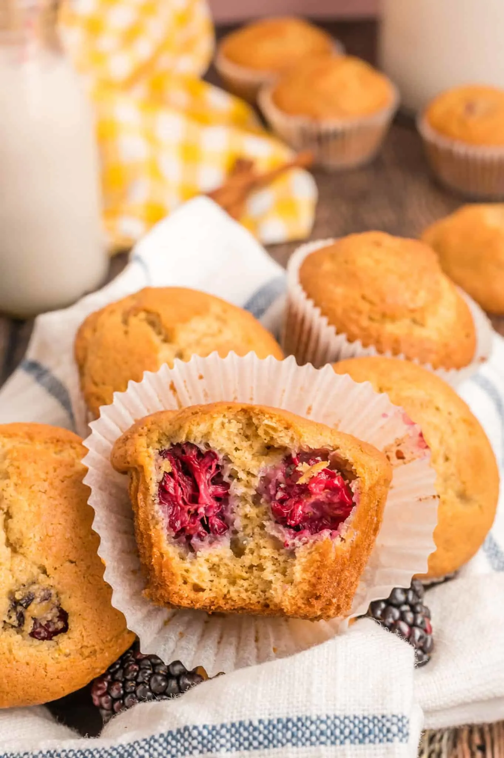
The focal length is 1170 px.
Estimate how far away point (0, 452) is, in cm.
30.2
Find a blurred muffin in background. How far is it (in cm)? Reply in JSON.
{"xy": [446, 455], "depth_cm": 32.4}
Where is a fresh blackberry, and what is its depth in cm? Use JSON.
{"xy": [141, 681], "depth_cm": 29.4}
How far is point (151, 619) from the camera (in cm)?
29.8
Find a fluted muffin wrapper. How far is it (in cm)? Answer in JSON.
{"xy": [274, 392], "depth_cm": 32.8}
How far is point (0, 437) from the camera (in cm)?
30.6
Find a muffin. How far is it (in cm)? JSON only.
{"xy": [251, 509], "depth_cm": 28.5}
